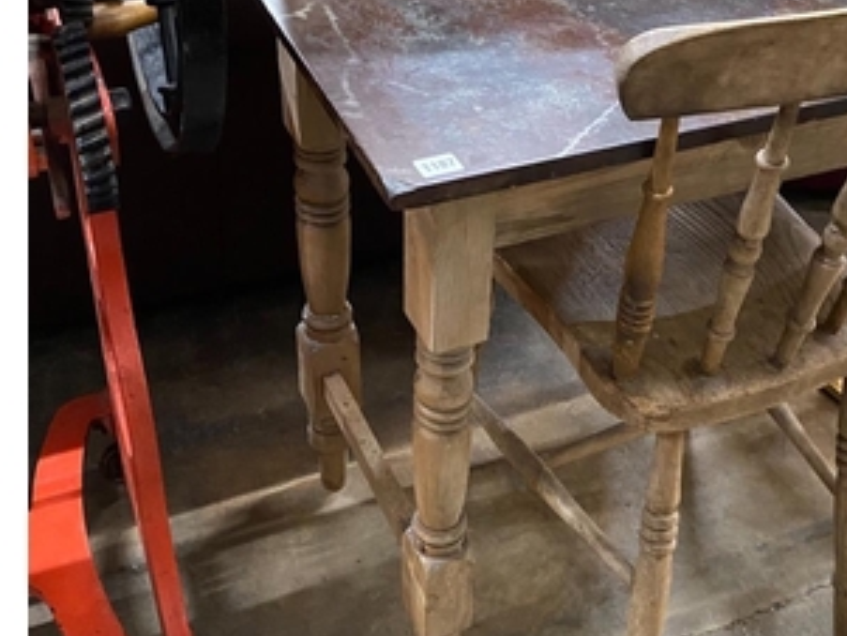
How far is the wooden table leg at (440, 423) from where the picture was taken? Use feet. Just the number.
6.8
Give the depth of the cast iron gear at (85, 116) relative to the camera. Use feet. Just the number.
6.1
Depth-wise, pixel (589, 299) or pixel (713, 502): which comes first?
pixel (589, 299)
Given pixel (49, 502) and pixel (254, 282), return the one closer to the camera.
pixel (49, 502)
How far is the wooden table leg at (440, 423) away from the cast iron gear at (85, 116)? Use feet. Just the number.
1.8
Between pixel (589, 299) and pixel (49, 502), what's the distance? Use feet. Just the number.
2.3
